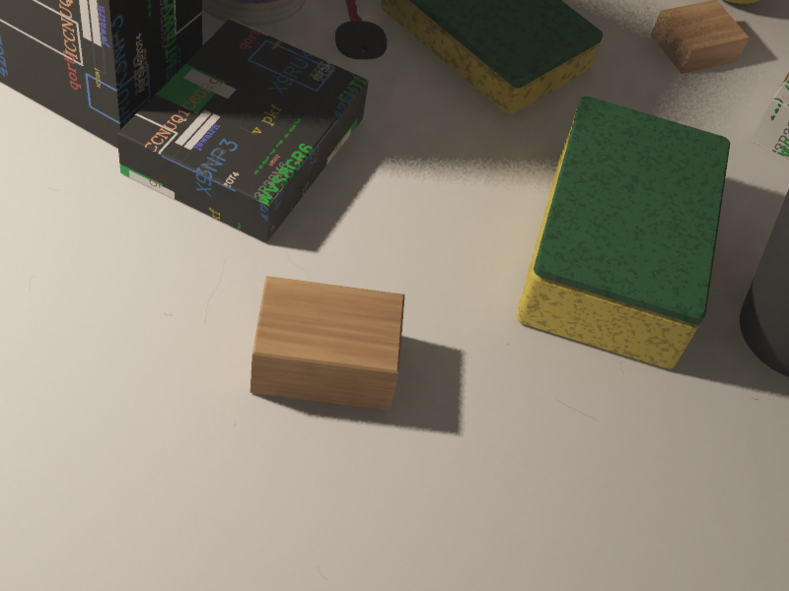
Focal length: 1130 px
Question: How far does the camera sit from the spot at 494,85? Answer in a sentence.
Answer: The spot at 494,85 sits about 55.8 cm away.

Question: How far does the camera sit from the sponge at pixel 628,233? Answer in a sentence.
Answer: The sponge at pixel 628,233 sits about 47.3 cm away.

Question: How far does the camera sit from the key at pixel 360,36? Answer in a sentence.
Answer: The key at pixel 360,36 sits about 58.1 cm away.

